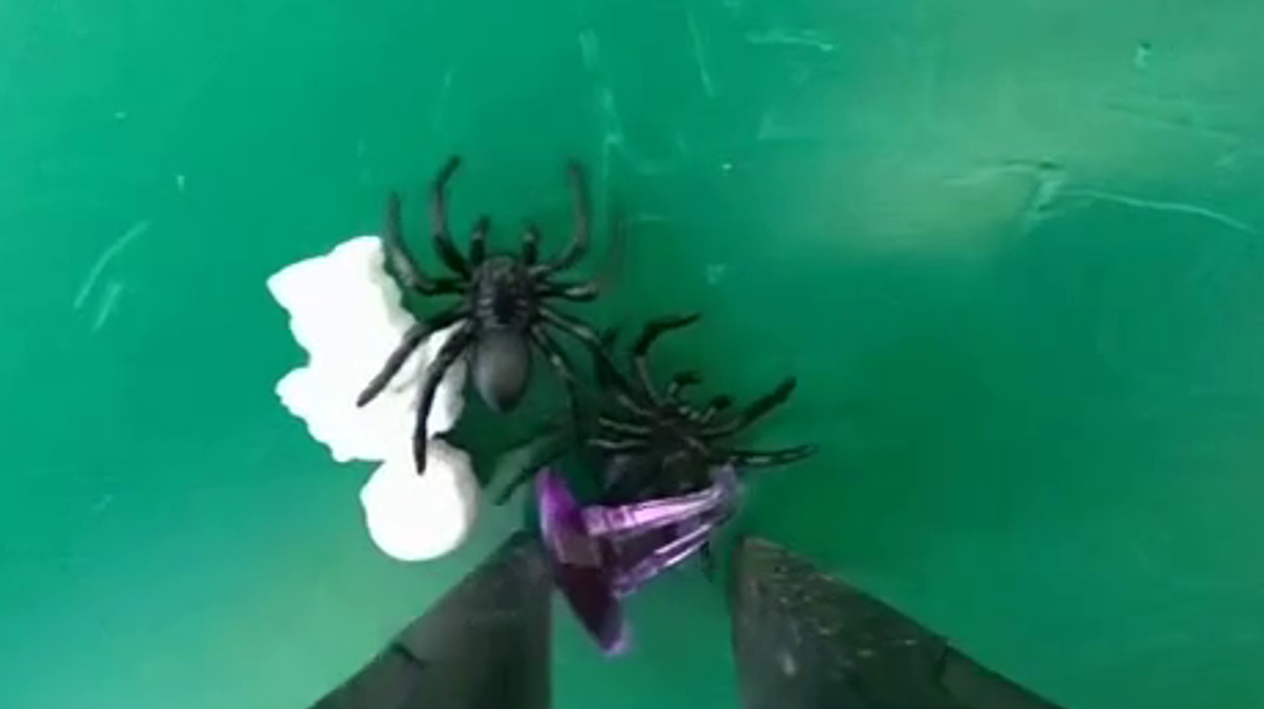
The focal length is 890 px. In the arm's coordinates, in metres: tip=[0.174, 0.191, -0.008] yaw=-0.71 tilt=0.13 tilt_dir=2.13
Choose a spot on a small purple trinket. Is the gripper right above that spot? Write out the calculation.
Small purple trinket: pixel (614, 545)
Spot straight below the gripper: (644, 569)
Gap right in the image ≈ -0.004 m
Gap up in the image ≈ 0.007 m
Image right, in the arm's axes = (cos(yaw), sin(yaw)) = (cos(-0.71), sin(-0.71)) = (0.758, -0.652)
Image up, in the arm's axes = (-sin(yaw), cos(yaw)) = (0.652, 0.758)
Move = gap right × image right + gap up × image up = -0.004 × (0.758, -0.652) + 0.007 × (0.652, 0.758) = (0.002, 0.008) m
New position = tip + move = (0.174, 0.191) + (0.002, 0.008) = (0.176, 0.199) m
Length of the move = √(0.002² + 0.008²) = 0.008 m
Lined up (within 0.02 m)? 0.008 < 0.02, so yes
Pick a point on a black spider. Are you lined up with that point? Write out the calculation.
Black spider: pixel (655, 438)
Spot straight below the gripper: (644, 569)
Gap right in the image ≈ 0.001 m
Gap up in the image ≈ 0.018 m
Image right, in the arm's axes = (cos(yaw), sin(yaw)) = (cos(-0.71), sin(-0.71)) = (0.758, -0.652)
Image up, in the arm's axes = (-sin(yaw), cos(yaw)) = (0.652, 0.758)
Move = gap right × image right + gap up × image up = 0.001 × (0.758, -0.652) + 0.018 × (0.652, 0.758) = (0.012, 0.013) m
New position = tip + move = (0.174, 0.191) + (0.012, 0.013) = (0.186, 0.204) m
Length of the move = √(0.012² + 0.013²) = 0.018 m
Lined up (within 0.02 m)? 0.018 < 0.02, so yes
